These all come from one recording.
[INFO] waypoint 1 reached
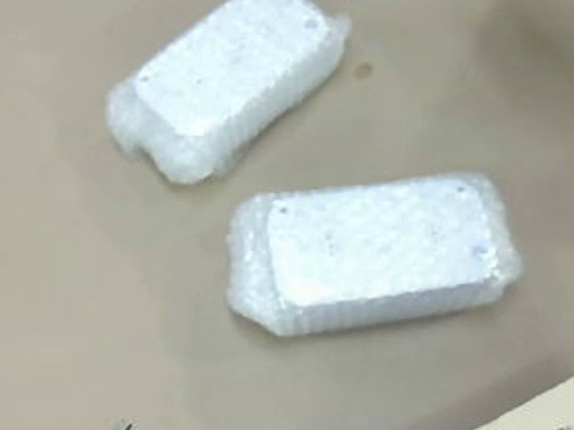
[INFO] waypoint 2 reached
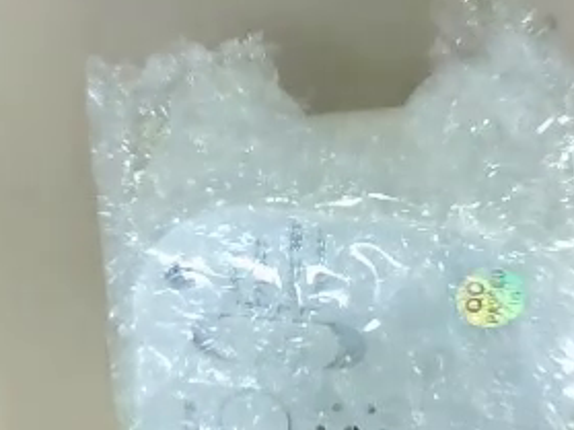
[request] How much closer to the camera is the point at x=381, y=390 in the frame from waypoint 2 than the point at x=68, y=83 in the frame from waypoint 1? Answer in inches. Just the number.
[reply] 17.1
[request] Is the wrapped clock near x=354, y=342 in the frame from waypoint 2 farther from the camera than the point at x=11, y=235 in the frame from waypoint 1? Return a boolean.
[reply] false
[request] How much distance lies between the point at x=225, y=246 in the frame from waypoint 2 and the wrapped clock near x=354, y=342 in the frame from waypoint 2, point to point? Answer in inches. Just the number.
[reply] 0.9
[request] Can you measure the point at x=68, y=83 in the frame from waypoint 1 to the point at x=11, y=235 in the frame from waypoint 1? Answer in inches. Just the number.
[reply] 5.0
